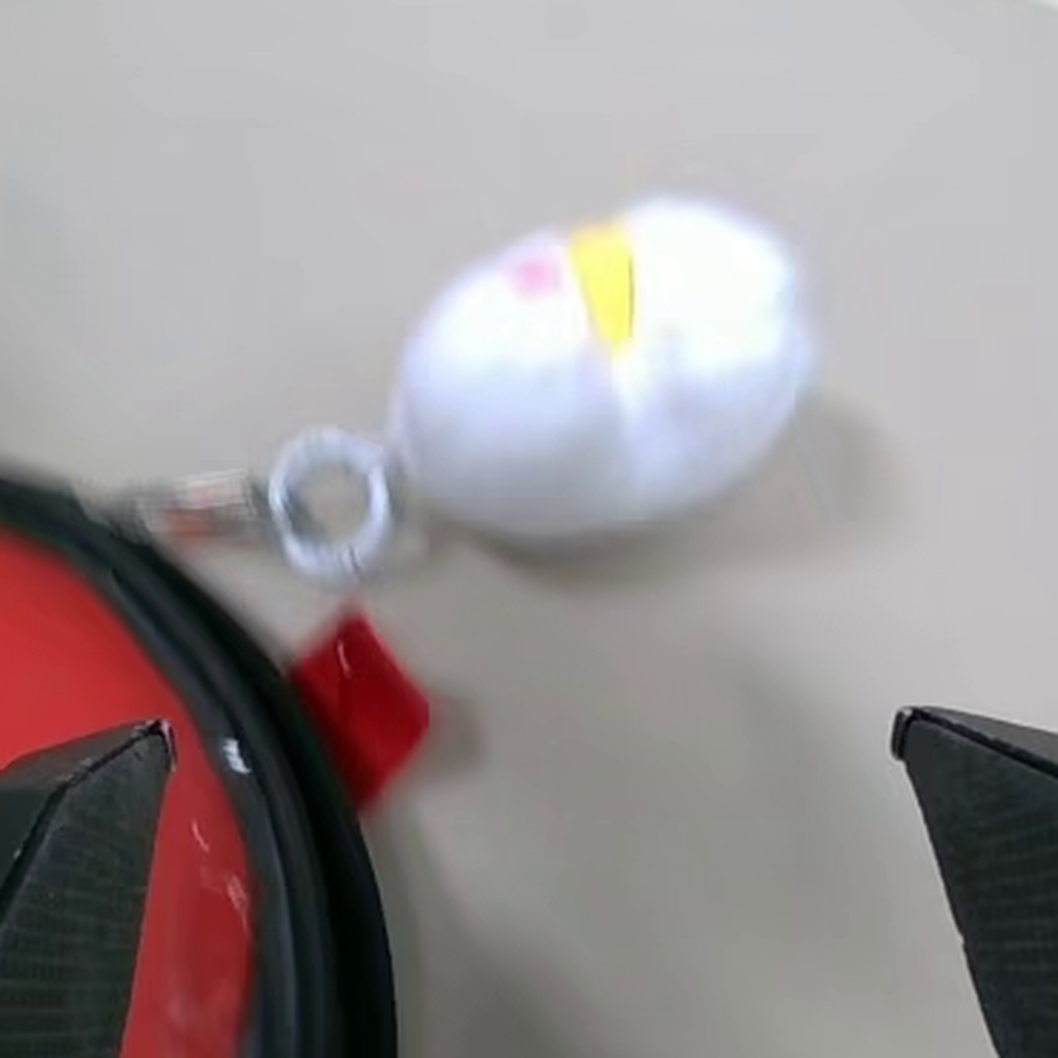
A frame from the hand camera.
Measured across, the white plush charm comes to 6.4 centimeters.
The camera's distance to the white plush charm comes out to 16.1 centimeters.
